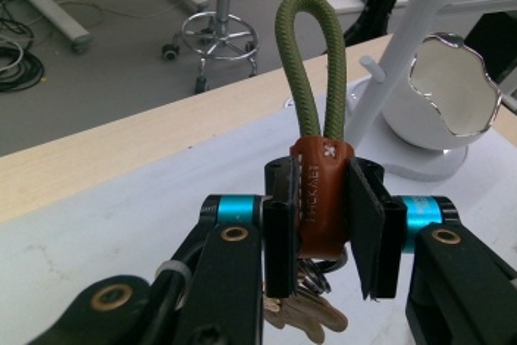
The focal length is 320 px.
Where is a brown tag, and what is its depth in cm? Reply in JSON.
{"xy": [322, 153], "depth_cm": 11.2}
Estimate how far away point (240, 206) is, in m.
0.08
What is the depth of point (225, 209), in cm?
8.4
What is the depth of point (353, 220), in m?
0.10
